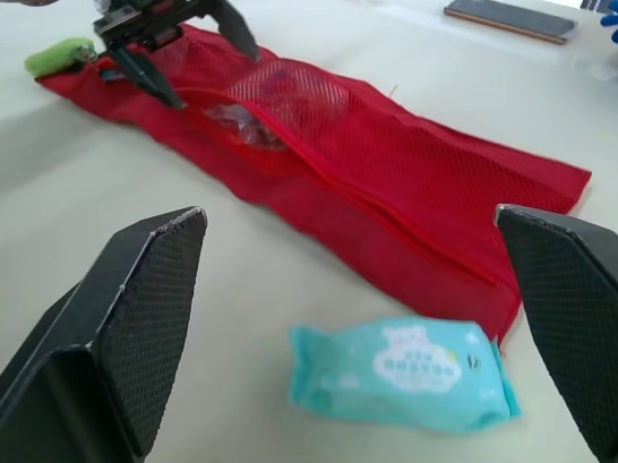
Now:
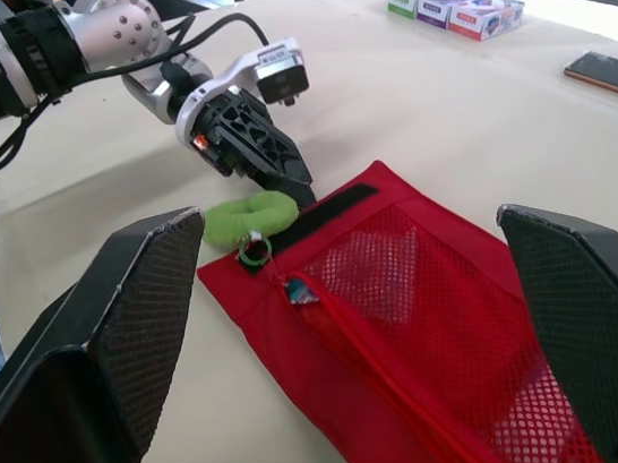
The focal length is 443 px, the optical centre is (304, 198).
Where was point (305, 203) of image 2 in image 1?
hidden
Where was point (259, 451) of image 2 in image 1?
[188, 328]
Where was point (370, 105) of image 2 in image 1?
[271, 46]
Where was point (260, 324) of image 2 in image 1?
hidden
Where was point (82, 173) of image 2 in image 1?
out of view
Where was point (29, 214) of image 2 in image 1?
out of view
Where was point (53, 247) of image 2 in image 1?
out of view
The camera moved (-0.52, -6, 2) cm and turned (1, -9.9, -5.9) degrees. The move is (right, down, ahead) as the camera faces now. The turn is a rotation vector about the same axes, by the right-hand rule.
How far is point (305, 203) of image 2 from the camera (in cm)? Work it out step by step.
Same point in image 1: hidden, so can't triangulate
Estimated depth ≈ 34.6 cm
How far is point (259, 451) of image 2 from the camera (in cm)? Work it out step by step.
Same point in image 1: (188, 328)
Lens distortion: small
Corrected for the turn = (188, 328) rotated by (-1, 9.9, 5.9) degrees = (254, 324)
Parallax in y = 324 − 451 = -127 px
Pixels from centre = 324 − 198 = 126 px
Depth = (focal length × move down − pixels from centre × move ahead) ÷ parallax = (443 × (-6) − 126 × 2) ÷ (-127) = (-2658 − 252) ÷ (-127) = -2910 ÷ (-127) = 22.9 cm
